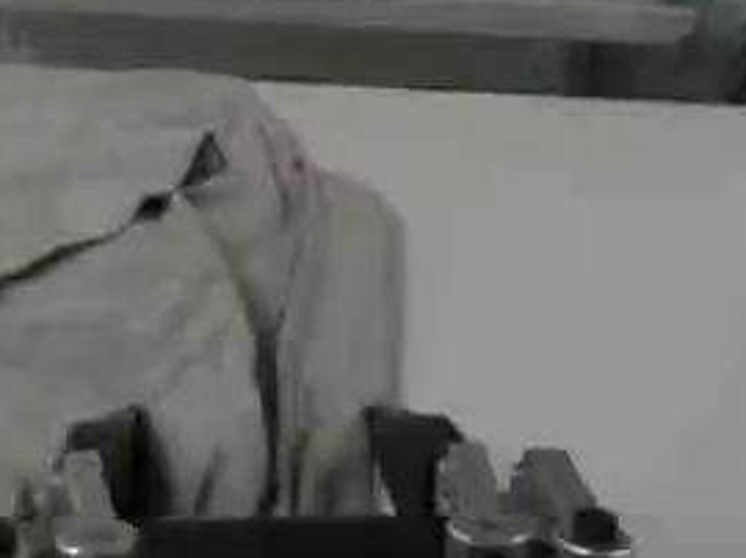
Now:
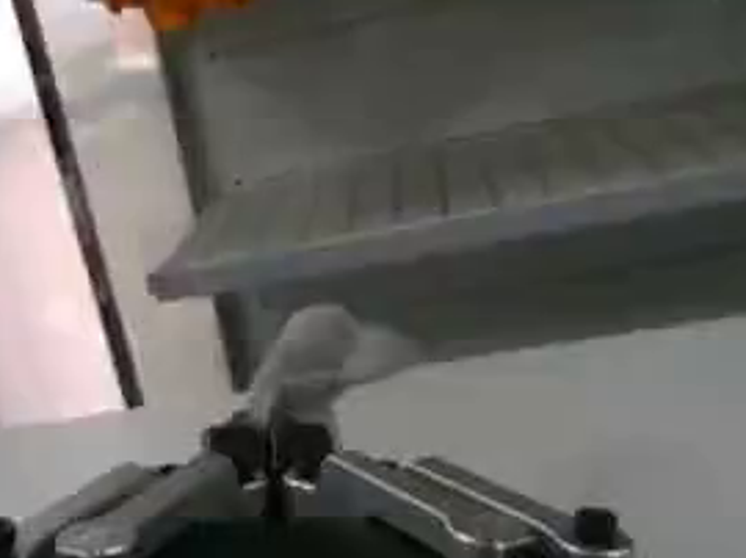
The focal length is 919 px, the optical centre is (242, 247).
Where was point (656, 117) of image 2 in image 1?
out of view
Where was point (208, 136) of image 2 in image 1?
out of view
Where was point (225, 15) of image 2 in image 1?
out of view
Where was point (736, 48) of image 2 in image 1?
out of view
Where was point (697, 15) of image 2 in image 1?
out of view
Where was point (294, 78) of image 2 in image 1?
out of view
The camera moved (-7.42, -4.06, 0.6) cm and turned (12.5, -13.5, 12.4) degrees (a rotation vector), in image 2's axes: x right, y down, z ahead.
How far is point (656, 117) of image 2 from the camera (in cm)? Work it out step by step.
Match in image 1: out of view, so can't triangulate
Depth ~ 120.2 cm
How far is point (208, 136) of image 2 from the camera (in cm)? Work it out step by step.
Match in image 1: out of view, so can't triangulate
Depth ~ 144.0 cm
